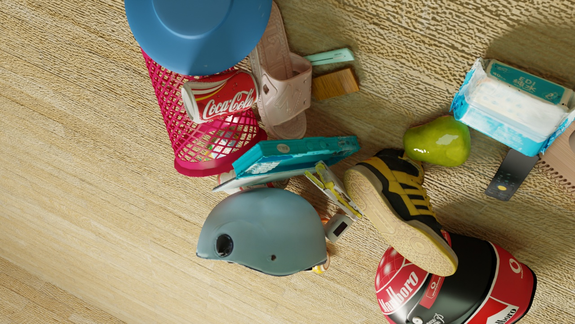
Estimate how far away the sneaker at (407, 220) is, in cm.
71.9
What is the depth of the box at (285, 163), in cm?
74.3
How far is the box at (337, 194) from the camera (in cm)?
77.8
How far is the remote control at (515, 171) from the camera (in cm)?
66.0
